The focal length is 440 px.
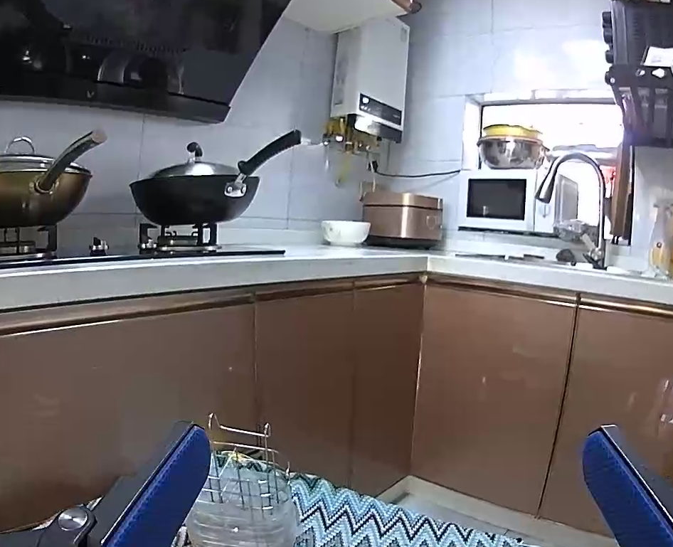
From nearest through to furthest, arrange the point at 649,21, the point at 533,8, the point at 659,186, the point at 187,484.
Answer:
1. the point at 187,484
2. the point at 649,21
3. the point at 659,186
4. the point at 533,8

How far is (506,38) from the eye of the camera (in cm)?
159.0

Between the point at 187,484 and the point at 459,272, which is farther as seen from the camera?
the point at 459,272

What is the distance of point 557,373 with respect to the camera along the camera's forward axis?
99.9cm

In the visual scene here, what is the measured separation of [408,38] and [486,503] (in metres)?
1.991

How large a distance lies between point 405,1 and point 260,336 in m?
1.206

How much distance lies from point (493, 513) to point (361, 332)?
0.708m

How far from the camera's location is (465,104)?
1741 millimetres

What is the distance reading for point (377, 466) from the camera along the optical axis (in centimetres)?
118.8

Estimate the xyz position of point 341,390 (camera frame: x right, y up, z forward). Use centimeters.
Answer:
(1.0, -28.0, 103.2)

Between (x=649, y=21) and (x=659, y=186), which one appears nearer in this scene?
(x=649, y=21)

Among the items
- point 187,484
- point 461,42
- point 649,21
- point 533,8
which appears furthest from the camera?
point 461,42

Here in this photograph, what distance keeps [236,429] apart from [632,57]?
1322 millimetres

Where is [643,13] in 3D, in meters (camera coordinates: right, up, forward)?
(0.811, 0.751, 0.836)

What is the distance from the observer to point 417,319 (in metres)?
1.250

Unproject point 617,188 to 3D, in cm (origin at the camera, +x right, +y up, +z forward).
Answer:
(98.0, 31.8, 130.1)

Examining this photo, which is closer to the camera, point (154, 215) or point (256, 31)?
point (154, 215)

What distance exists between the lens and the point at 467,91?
1.730m

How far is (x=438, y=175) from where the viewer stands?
1.826 metres

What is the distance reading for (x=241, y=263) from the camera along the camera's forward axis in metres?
0.769

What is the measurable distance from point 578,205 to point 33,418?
5.426ft

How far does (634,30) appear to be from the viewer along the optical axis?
863 millimetres

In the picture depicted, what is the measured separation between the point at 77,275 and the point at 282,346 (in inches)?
17.44
